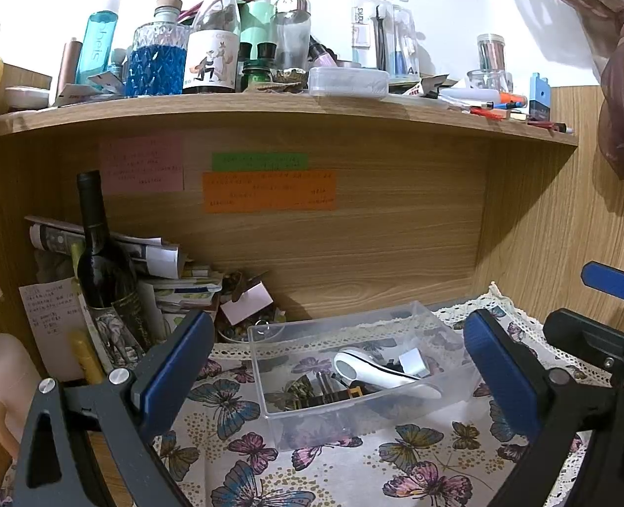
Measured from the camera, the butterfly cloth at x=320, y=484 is 238 millimeters away.
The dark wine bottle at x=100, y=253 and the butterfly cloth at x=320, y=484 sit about 319 millimeters from each other.
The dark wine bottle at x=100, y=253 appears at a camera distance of 259 millimeters.
